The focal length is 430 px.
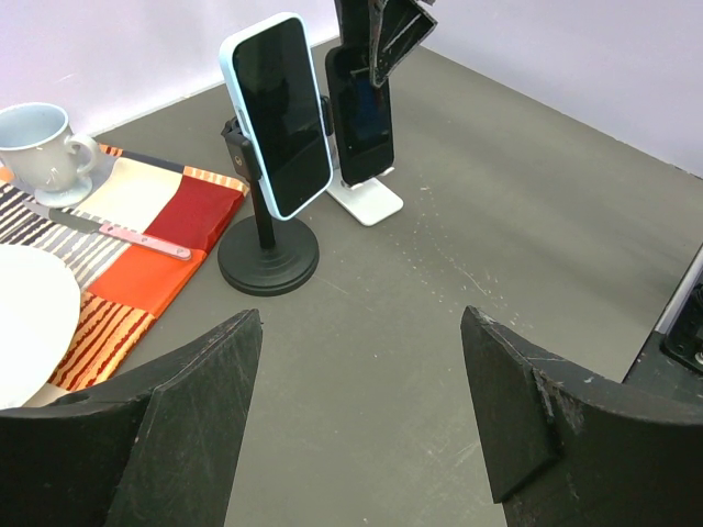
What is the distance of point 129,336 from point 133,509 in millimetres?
380

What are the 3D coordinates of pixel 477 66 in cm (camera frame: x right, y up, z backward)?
(23.3, 38.5, -82.8)

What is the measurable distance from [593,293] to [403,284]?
0.219 meters

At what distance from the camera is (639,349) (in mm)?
446

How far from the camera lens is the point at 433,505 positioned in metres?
0.345

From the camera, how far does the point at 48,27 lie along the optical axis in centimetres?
52.0

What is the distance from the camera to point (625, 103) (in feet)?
2.283

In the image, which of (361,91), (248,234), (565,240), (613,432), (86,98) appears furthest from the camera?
(86,98)

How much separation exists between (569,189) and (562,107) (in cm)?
25.3

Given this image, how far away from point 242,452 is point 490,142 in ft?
1.789

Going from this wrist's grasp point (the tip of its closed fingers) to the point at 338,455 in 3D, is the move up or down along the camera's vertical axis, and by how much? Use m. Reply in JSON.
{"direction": "down", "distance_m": 0.143}

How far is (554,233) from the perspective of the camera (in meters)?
0.543

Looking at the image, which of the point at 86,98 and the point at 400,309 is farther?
the point at 86,98

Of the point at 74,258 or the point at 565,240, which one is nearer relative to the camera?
the point at 74,258

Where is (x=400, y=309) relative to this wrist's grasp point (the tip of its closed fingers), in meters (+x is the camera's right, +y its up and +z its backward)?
(0.045, -0.029, -0.309)

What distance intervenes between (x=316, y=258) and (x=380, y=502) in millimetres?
251

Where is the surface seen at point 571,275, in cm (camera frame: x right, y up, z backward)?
(25.2, -1.3, -50.1)

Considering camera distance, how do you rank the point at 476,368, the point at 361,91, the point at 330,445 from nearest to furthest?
the point at 476,368
the point at 330,445
the point at 361,91

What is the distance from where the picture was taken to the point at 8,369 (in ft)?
1.207

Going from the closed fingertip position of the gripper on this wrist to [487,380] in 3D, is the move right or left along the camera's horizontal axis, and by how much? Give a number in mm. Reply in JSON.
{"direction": "right", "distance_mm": 35}

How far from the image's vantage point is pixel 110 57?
0.587m

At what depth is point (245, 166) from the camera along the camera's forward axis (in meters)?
0.322

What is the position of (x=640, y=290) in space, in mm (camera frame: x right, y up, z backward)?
(330, -30, -494)

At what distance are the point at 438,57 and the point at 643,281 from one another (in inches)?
21.59

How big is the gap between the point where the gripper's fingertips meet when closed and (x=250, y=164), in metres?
0.213

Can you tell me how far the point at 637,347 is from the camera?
1.464ft
